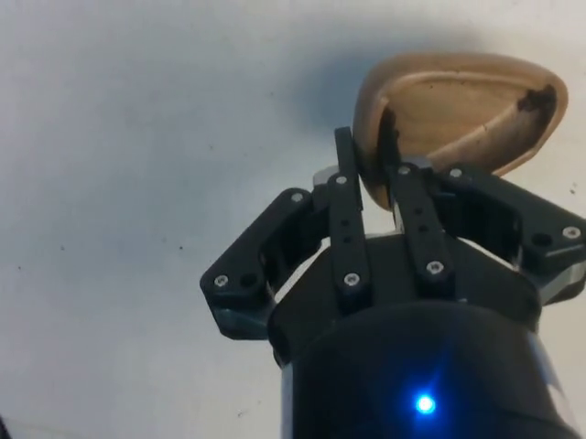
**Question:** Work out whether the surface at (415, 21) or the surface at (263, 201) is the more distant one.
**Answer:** surface at (263, 201)

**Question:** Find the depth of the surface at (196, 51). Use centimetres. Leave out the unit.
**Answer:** 29

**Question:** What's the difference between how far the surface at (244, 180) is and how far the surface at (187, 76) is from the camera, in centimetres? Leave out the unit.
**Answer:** 5

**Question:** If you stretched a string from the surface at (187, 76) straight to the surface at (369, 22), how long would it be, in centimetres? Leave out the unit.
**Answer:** 10

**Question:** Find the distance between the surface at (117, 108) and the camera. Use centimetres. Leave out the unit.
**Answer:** 31

